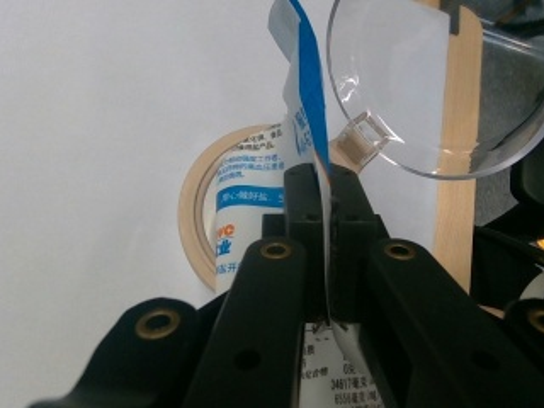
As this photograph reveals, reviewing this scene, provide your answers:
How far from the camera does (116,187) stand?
239mm

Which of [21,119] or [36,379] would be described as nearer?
[36,379]

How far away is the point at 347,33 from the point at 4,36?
24.3 centimetres

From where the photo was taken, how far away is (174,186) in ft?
0.80

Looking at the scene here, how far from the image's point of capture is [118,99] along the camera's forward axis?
0.25 m

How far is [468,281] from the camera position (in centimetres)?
26.3

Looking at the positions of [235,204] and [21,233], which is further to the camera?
[21,233]

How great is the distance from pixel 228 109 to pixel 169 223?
9.0 centimetres

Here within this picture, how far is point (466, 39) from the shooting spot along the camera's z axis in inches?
12.94

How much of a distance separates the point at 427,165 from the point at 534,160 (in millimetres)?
270

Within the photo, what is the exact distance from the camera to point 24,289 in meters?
0.22

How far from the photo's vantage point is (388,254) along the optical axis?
77 mm

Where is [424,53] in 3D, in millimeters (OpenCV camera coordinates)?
(128, -126, 302)

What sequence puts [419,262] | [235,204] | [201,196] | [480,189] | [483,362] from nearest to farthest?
[483,362]
[419,262]
[235,204]
[201,196]
[480,189]

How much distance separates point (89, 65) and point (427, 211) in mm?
260

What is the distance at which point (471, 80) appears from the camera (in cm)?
31.7

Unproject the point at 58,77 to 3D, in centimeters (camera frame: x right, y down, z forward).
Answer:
(-14.1, -8.4, 25.2)
